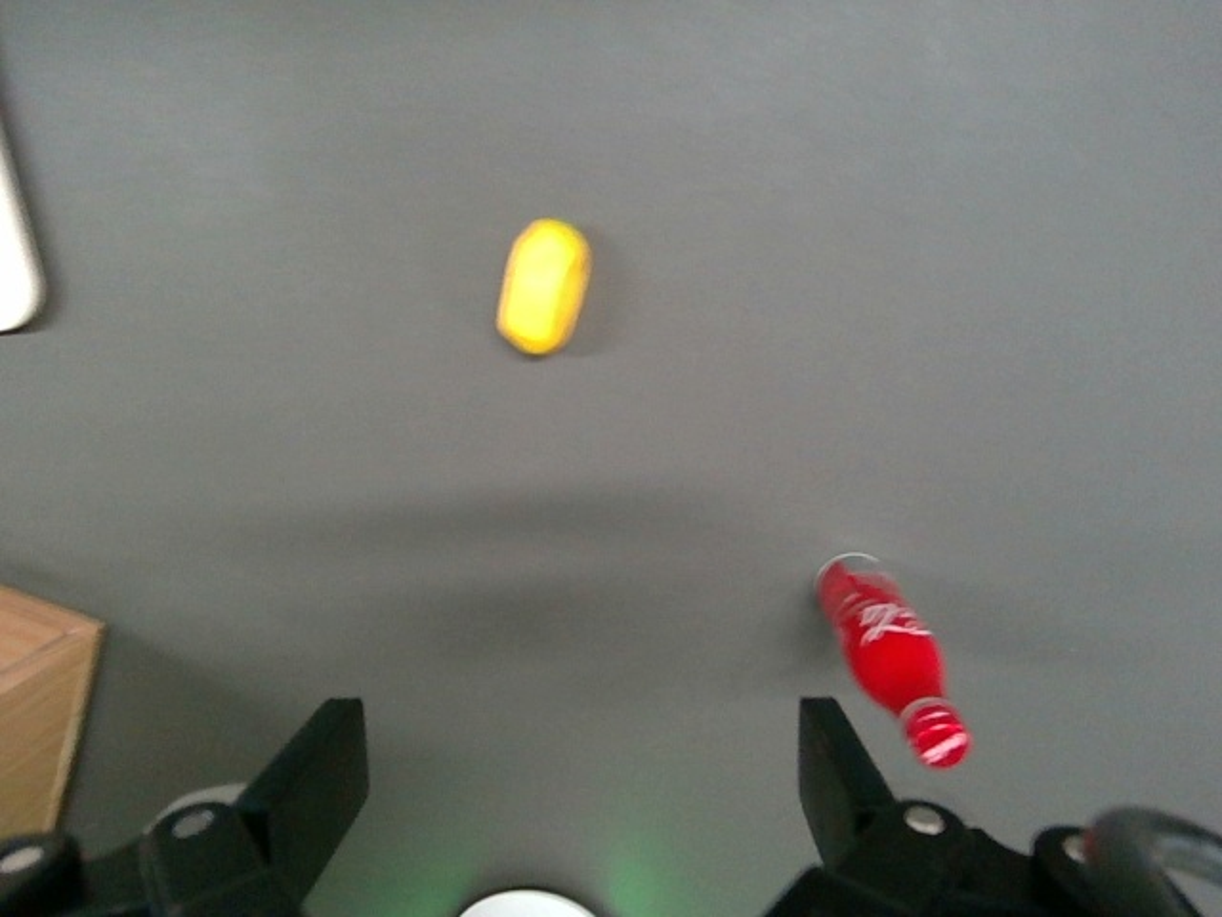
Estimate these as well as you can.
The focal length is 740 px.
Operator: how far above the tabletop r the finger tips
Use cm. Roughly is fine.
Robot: approximately 36 centimetres
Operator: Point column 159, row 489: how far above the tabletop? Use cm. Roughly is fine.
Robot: approximately 0 centimetres
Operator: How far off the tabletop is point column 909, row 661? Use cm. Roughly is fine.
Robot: approximately 14 centimetres
